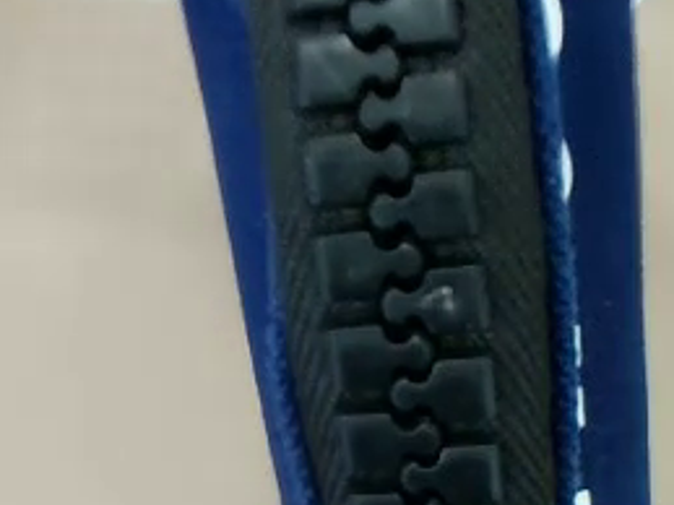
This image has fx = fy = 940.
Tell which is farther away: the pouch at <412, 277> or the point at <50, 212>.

point at <50, 212>

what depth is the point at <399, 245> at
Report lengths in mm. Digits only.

68

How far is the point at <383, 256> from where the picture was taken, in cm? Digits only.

6.8

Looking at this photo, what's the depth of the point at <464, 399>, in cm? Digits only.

6.9

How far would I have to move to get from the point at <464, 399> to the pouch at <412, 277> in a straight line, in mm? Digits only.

10

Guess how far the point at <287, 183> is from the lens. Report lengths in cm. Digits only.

6.9

